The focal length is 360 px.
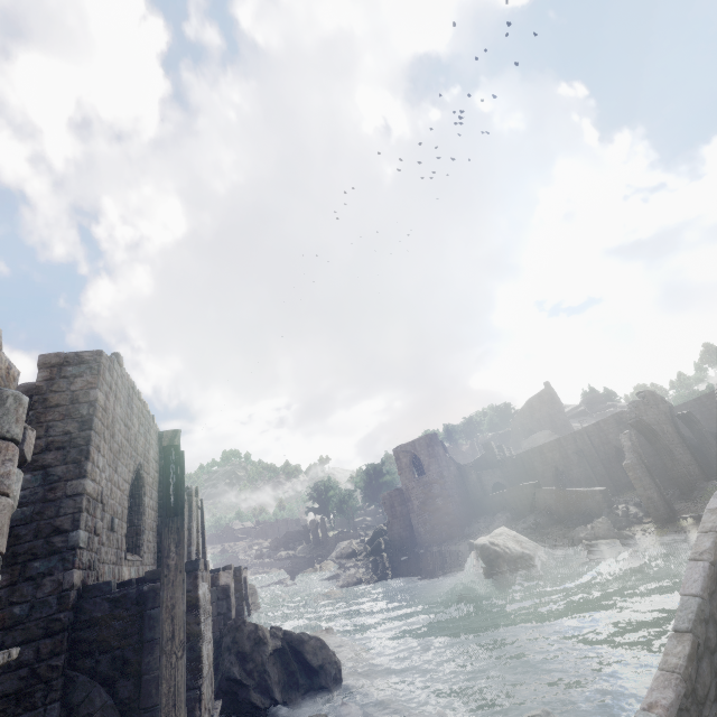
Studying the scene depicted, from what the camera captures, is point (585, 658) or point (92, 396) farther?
point (585, 658)

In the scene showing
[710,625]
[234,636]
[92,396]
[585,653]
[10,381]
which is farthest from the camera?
[585,653]

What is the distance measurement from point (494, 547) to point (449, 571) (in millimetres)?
10181

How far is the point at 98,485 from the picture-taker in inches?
338

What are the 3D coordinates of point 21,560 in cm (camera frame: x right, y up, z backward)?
(-658, -396, -701)

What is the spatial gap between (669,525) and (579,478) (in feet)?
58.3

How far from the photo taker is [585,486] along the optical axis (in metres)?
37.9

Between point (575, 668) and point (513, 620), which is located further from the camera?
point (513, 620)

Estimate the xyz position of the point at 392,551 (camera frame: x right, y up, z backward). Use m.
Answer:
(4.21, -23.79, -44.12)

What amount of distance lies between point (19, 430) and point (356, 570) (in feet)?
149

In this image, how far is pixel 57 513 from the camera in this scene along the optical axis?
749 centimetres

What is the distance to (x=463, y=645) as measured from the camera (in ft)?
52.7

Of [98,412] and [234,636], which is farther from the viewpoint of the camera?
[234,636]

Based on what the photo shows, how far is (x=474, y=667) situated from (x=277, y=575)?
4022cm

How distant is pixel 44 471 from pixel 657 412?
3579 cm

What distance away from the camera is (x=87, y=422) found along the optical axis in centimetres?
845

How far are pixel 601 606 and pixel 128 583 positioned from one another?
2007cm

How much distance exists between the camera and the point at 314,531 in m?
68.0

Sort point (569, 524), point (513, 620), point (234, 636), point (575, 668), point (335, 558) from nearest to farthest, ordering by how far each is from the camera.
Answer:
1. point (234, 636)
2. point (575, 668)
3. point (513, 620)
4. point (569, 524)
5. point (335, 558)

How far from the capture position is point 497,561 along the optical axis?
880 inches

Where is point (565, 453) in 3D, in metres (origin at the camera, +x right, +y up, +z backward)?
(22.97, -10.52, -39.84)

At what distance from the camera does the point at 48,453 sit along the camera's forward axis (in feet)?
26.1

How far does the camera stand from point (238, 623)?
11148mm
